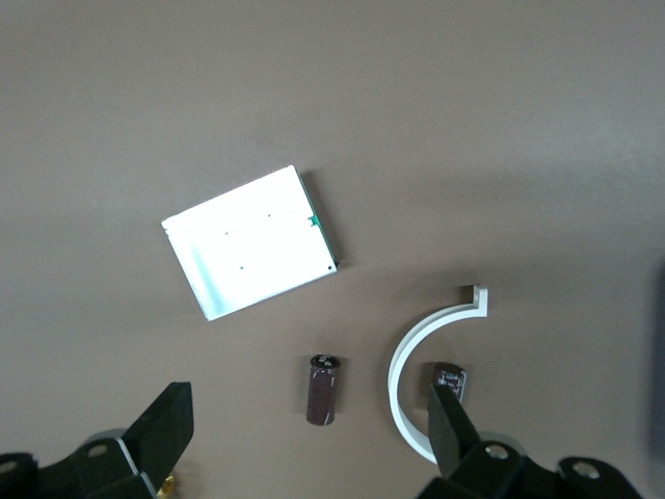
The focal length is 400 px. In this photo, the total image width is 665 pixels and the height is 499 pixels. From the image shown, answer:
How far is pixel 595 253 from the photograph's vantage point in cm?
37.2

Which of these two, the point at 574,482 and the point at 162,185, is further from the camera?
the point at 162,185

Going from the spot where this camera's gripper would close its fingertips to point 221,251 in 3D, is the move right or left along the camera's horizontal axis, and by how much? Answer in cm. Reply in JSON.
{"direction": "left", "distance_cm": 9.1}

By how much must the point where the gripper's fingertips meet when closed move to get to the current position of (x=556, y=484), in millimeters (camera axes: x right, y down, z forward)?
(64, -6, -67)

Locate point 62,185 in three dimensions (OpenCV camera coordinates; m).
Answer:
(-0.272, -0.068, 0.398)

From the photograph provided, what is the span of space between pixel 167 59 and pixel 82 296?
253 millimetres

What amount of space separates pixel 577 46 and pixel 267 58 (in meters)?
0.272

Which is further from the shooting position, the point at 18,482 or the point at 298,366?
the point at 298,366

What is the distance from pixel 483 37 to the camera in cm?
35.0

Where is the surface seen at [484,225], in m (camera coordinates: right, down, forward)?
(0.139, -0.027, 0.376)

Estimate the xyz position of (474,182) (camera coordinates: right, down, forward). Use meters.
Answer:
(0.128, -0.066, 0.370)

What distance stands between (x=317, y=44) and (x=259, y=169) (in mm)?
125

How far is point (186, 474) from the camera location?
441 mm

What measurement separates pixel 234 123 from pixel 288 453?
34.3cm

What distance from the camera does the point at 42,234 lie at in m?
0.408

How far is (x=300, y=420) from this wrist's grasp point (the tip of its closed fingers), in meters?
0.282

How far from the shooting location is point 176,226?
35.5cm

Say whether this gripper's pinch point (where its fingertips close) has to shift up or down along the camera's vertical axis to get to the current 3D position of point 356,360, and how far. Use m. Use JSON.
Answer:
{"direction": "down", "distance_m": 0.045}

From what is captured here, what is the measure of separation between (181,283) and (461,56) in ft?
1.118

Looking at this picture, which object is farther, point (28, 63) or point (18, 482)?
point (28, 63)

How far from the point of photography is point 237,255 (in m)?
0.357

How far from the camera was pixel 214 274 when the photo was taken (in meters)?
0.361

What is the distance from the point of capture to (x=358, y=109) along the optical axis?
0.367 m

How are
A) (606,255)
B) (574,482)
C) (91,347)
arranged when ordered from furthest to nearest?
(91,347) > (606,255) > (574,482)

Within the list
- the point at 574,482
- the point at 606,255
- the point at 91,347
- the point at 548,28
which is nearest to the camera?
the point at 574,482

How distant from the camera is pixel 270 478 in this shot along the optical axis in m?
0.435

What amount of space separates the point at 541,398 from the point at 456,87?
31.1 centimetres
